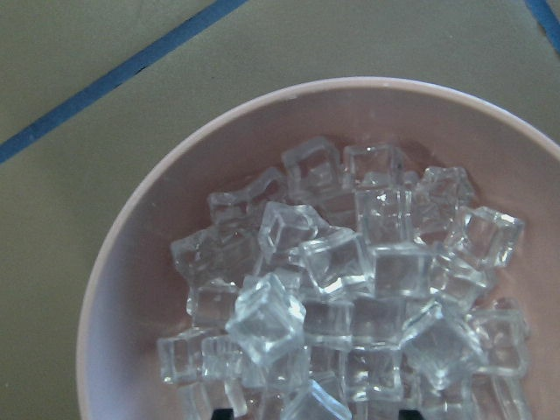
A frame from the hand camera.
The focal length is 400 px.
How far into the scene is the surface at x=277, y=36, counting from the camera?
23.6 cm.
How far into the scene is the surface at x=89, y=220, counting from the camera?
24.3 cm.
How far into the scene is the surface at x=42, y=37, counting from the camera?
24.3 cm.
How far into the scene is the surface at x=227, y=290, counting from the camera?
19.3 cm.
